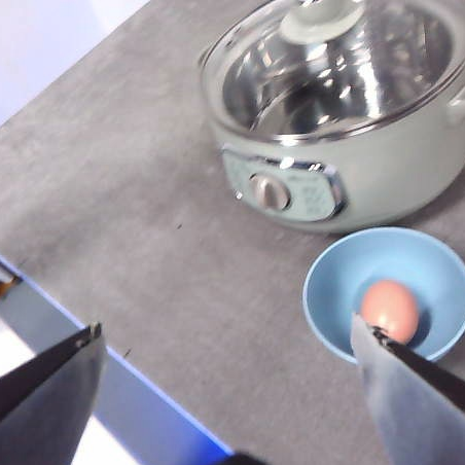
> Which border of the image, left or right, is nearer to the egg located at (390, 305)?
right
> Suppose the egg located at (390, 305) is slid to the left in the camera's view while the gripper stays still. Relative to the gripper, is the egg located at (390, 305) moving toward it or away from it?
toward it
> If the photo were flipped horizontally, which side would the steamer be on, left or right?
left
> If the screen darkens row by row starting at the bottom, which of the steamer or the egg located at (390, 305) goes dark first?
the egg
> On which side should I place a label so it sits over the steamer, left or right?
right
